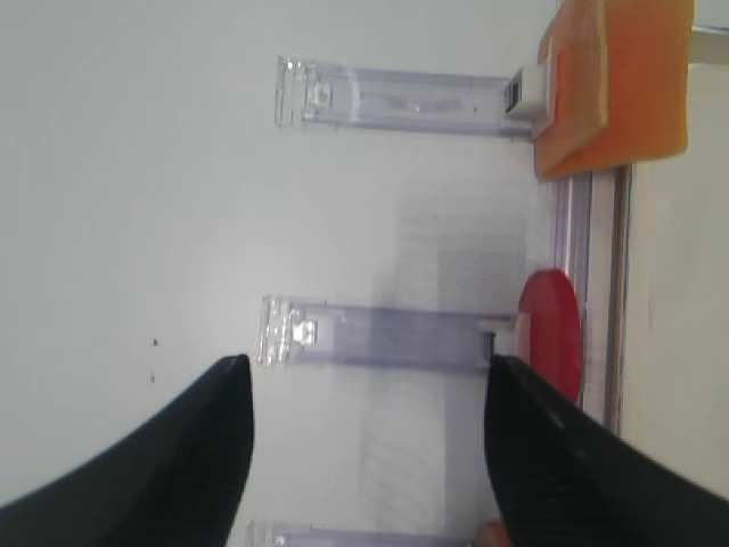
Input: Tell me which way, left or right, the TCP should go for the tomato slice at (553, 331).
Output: right
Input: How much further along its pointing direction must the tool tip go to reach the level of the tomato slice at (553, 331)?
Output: 12.6 cm
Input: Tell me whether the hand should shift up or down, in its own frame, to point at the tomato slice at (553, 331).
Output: down
